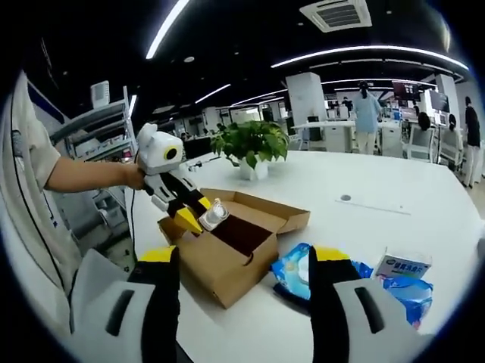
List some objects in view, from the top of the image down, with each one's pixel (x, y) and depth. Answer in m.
1. computer monitor: [196, 120]; 5.827 m
2. green potted plant: [249, 146]; 0.694 m
3. computer monitor: [195, 148]; 3.027 m
4. brown cardboard box: [228, 260]; 0.341 m
5. blue plastic package: [291, 271]; 0.235 m
6. blue plastic package: [364, 271]; 0.179 m

